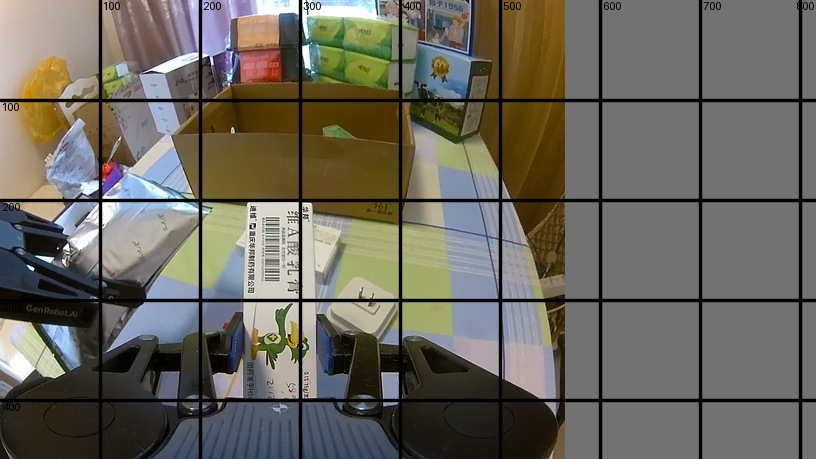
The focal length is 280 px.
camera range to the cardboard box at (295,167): 370 mm
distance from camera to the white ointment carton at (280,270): 137 mm
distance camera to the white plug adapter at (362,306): 275 mm
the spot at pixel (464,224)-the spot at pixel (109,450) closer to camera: The spot at pixel (109,450)
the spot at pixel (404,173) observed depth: 326 mm
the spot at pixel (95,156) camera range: 1065 mm
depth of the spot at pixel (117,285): 177 mm
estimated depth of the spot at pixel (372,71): 503 mm
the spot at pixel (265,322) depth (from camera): 127 mm
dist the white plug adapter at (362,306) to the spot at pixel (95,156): 1295 mm
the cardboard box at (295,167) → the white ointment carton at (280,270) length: 254 mm
